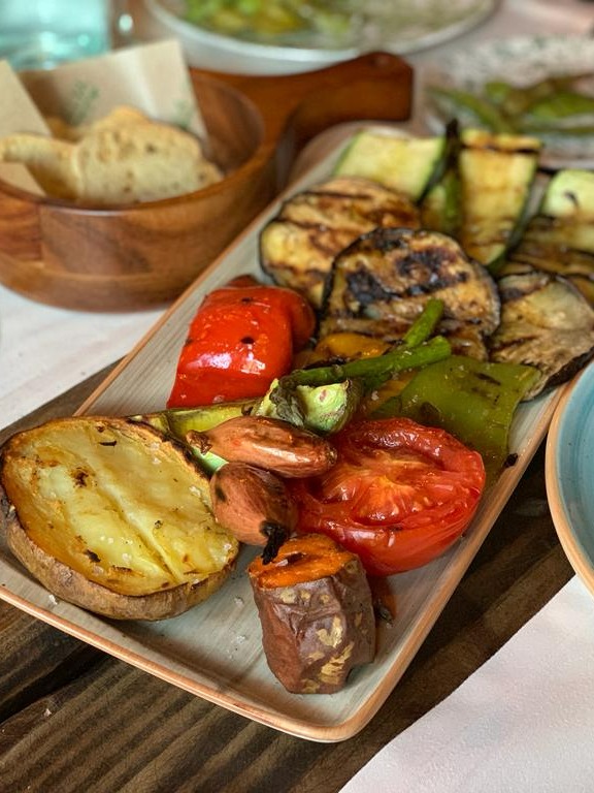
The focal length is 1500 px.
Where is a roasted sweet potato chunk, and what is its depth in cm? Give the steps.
Pixel: (315, 614)
Opposite edges: (304, 536), (325, 693)
Size in the image = sqrt((325 - 304)**2 + (693 - 536)**2) = 158 px
Real size ~ 5.3 cm
Distance from the camera = focal length * real size / size in the image = 1500 * 5.3 / 158 = 50.3 cm
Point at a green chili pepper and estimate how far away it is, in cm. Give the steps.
Pixel: (467, 403)
Opposite edges: (387, 401), (515, 407)
Size in the image = sqrt((515 - 387)**2 + (407 - 401)**2) = 128 px
Real size ~ 5.1 cm
Distance from the camera = focal length * real size / size in the image = 1500 * 5.1 / 128 = 59.8 cm
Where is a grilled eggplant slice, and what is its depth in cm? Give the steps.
Pixel: (406, 288)
Opposite edges: (332, 278), (497, 300)
Size in the image = sqrt((497 - 332)**2 + (300 - 278)**2) = 166 px
Real size ~ 7.3 cm
Distance from the camera = focal length * real size / size in the image = 1500 * 7.3 / 166 = 66.0 cm
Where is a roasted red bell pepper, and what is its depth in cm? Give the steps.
Pixel: (240, 343)
Opposite edges: (167, 405), (298, 294)
Size in the image = sqrt((298 - 167)**2 + (405 - 294)**2) = 172 px
Real size ~ 7.0 cm
Distance from the camera = focal length * real size / size in the image = 1500 * 7.0 / 172 = 61.0 cm
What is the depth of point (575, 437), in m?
0.580
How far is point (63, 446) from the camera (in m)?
0.558
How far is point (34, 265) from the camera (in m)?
0.697
